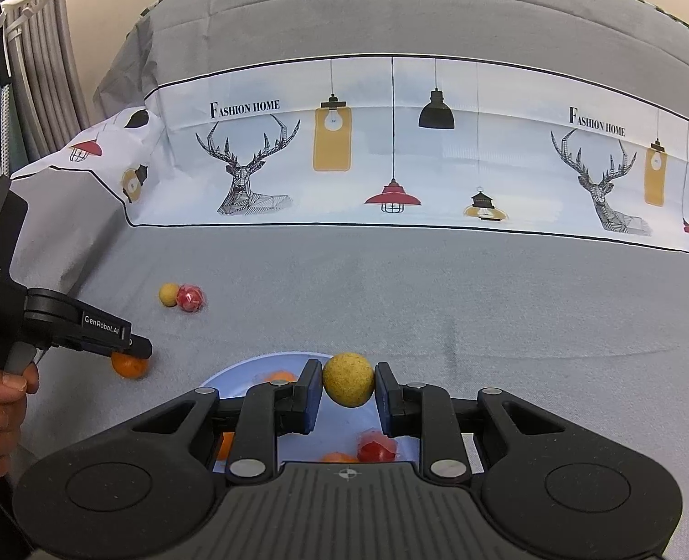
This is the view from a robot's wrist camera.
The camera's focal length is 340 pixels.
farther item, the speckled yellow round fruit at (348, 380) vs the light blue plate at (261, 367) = The light blue plate.
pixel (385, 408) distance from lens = 0.10 m.
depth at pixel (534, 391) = 0.25 m.
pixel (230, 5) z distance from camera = 0.43 m.
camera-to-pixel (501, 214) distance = 0.45 m.
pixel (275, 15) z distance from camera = 0.43 m.
